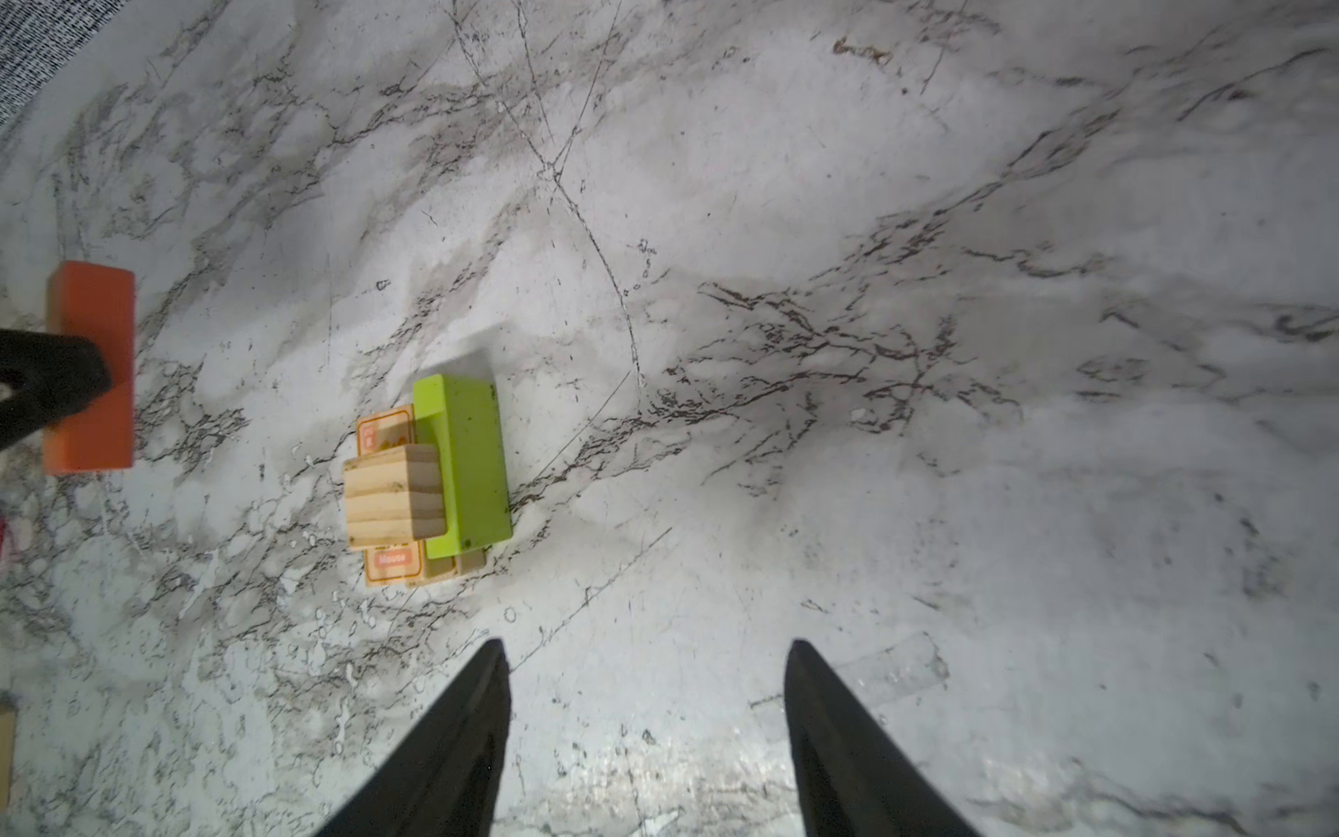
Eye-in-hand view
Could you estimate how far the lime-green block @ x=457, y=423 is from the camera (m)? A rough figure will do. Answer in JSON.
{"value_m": 0.17}
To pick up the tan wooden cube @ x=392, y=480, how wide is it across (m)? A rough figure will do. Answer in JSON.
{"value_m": 0.03}
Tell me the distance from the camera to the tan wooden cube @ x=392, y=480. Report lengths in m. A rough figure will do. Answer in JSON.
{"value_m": 0.15}
